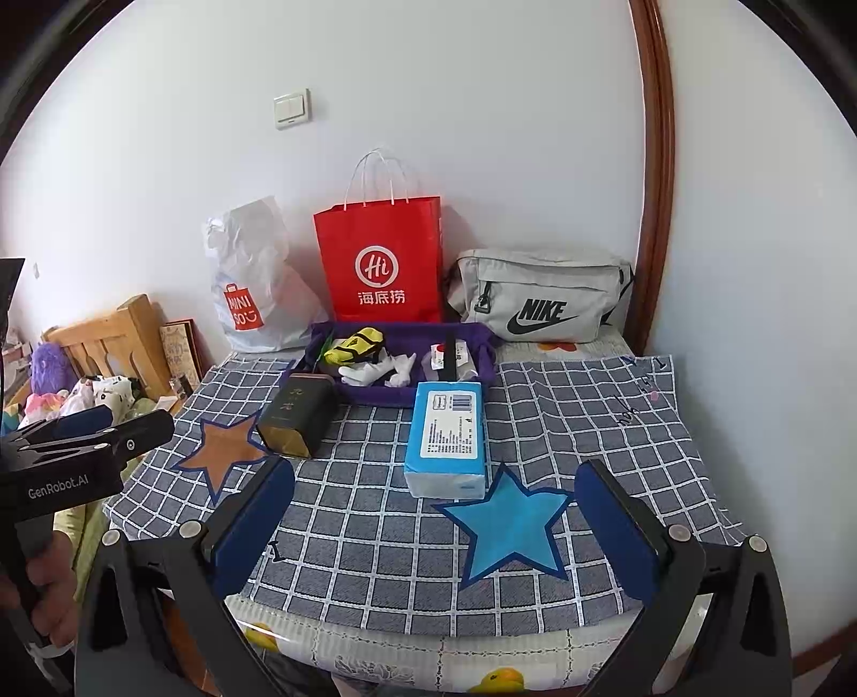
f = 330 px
Before the grasp: does the blue tissue pack fit within a 0.2 meters grip aperture? -> Yep
Please compute the straight-line distance between the purple tray located at (403, 337) and the blue star located at (507, 526). -> About 0.433 meters
the depth at the purple tray? -> About 0.665 meters
